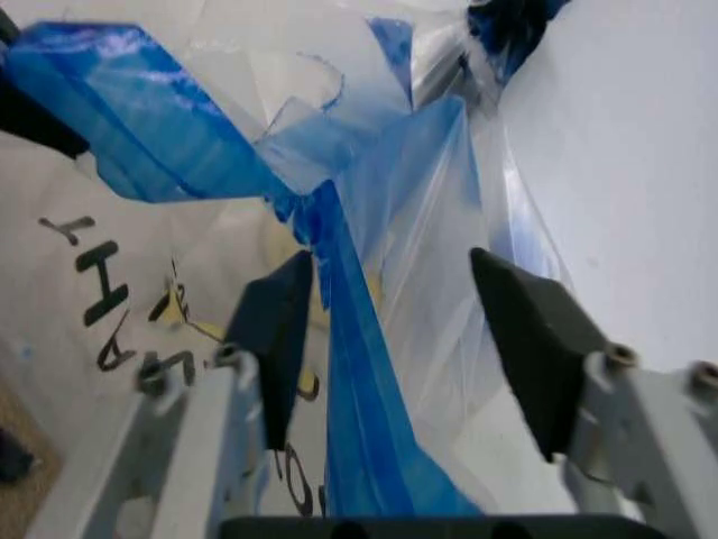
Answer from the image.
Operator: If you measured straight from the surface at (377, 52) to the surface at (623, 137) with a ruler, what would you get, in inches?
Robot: ~7.0 in.
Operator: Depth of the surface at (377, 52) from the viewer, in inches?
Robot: ~11.3 in.
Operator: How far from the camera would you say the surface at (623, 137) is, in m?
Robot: ~0.237 m.
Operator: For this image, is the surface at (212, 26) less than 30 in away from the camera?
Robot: Yes.
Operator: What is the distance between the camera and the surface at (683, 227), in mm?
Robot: ~229 mm.
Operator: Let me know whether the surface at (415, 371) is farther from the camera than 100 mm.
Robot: Yes.
